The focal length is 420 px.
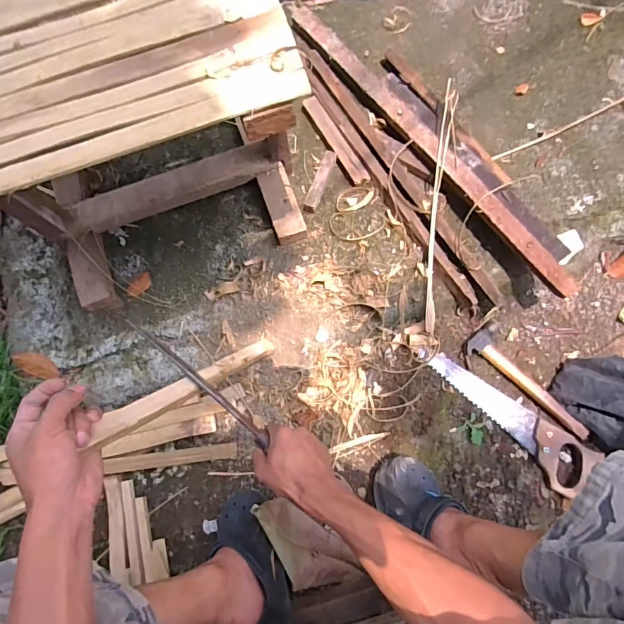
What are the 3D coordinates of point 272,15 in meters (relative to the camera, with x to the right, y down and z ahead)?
(-0.046, -0.338, 0.493)

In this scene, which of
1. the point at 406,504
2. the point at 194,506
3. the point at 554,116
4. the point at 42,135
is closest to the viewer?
the point at 42,135

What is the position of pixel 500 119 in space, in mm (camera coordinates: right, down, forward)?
(367, -375, 861)

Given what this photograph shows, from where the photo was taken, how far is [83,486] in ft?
1.161

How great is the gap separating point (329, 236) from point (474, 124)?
0.364 metres

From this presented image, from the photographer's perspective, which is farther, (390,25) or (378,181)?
(390,25)

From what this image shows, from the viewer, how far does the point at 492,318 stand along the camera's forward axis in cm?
78.7

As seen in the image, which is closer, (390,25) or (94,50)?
(94,50)

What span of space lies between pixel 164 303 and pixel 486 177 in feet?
2.113

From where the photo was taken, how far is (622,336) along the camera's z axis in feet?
2.596

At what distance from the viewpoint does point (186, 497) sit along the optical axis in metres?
0.773

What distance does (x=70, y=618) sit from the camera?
0.304 m

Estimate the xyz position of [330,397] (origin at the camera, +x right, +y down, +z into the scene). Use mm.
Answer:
(33, 163, 786)

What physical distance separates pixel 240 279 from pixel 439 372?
1.364ft

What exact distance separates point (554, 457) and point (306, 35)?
3.070 feet

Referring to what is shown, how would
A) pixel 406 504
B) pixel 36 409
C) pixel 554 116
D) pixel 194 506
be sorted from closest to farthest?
pixel 36 409 < pixel 406 504 < pixel 194 506 < pixel 554 116

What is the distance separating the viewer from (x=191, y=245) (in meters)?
0.833

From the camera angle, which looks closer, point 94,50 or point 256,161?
point 94,50

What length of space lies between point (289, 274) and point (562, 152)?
567 mm

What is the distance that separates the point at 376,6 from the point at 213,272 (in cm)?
67.1

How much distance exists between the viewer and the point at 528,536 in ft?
1.645

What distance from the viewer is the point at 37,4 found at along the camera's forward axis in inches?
20.37

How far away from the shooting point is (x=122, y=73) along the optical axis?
48.8cm
